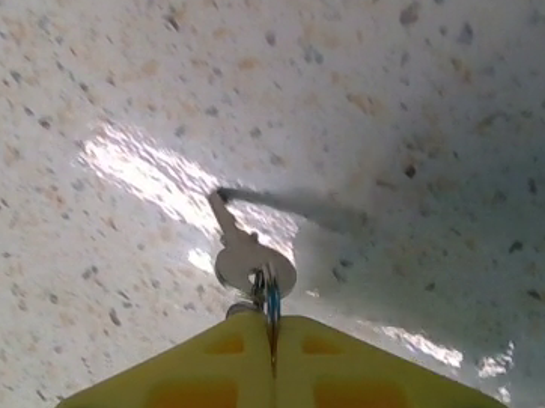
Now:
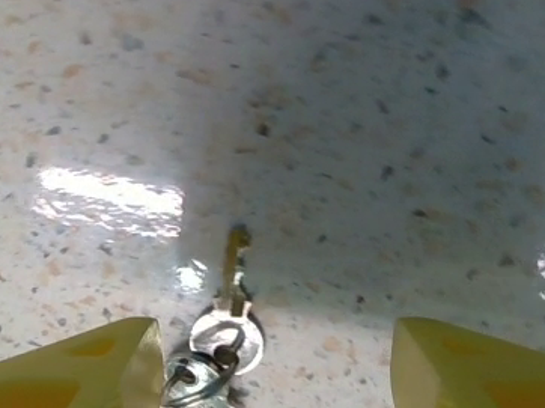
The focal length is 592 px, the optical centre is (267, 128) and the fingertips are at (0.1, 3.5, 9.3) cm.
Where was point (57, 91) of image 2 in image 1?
[228, 77]
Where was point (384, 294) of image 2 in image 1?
[473, 357]
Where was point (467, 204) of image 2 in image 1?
out of view
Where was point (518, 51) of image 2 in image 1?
out of view
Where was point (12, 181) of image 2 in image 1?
[156, 144]
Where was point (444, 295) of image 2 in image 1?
[530, 378]
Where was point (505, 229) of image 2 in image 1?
out of view
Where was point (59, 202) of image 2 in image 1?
[192, 176]
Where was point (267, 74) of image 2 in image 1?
[431, 122]
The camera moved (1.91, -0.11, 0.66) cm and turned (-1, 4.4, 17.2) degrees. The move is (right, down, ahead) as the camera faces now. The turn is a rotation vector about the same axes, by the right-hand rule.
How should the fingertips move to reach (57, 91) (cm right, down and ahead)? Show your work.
Same point in image 1: (228, 77)
Lens distortion: small
With the camera's turn undone = (228, 77) rotated by (1, -4.4, -17.2) degrees = (168, 87)
Shift in x = 168 − 57 = 111 px
Pixels from centre = 168 − 267 = -99 px
Depth = (focal length × move right − pixels from centre × move ahead) / shift = (592 × 1.91 − (-99) × 0.66) / 111 = (1130.72 − (-65.34)) / 111 = 1196.06 / 111 = 10.8 cm
Right of the camera = (x − centre x) × depth / focal length = (57 − 267) × 10.8 / 592 = -3.8 cm
Down from the camera = (y − centre y) × depth / focal length = (91 − 128) × 10.8 / 592 = -0.7 cm
Offset = (right, down, depth) − fingertips = (-3.8, -0.7, 10.8) − (0.1, 3.5, 9.3) = (-3.9, -4.2, 1.5) cm
Would the fingertips close on that exact spot? no
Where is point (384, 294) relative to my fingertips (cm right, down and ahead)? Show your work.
Same point in image 1: (473, 357)
Lens distortion: small
With the camera's turn undone = (473, 357) rotated by (1, -4.4, -17.2) degrees = (477, 277)
Shift in x = 477 − 384 = 93 px
Pixels from centre = 477 − 267 = 210 px
Depth = (focal length × move right − pixels from centre × move ahead) / shift = (592 × 1.91 − 210 × 0.66) / 93 = (1130.72 − 138.6) / 93 = 992.12 / 93 = 10.7 cm
Right of the camera = (x − centre x) × depth / focal length = (384 − 267) × 10.7 / 592 = 2.1 cm
Down from the camera = (y − centre y) × depth / focal length = (294 − 128) × 10.7 / 592 = 3.0 cm
Offset = (right, down, depth) − fingertips = (2.1, 3.0, 10.7) − (0.1, 3.5, 9.3) = (2.0, -0.5, 1.4) cm
Would the fingertips close on that exact spot? maybe
